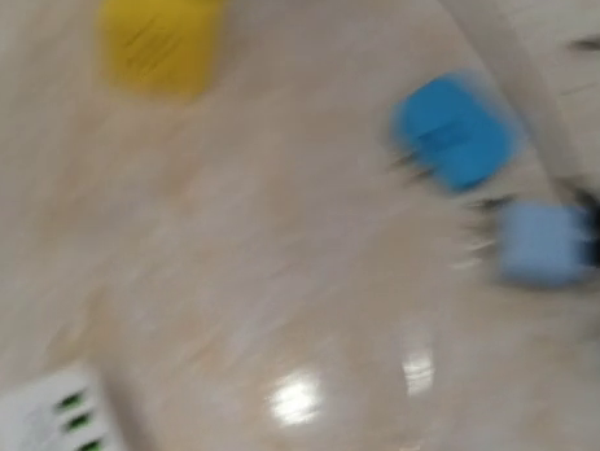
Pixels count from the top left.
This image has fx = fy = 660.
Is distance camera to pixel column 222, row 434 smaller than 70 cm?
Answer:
yes
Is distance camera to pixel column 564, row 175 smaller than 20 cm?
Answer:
no
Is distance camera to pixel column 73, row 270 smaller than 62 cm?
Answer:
yes
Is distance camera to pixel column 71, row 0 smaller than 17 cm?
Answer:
no
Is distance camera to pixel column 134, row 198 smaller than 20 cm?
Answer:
no
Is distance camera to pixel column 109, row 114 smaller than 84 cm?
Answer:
yes
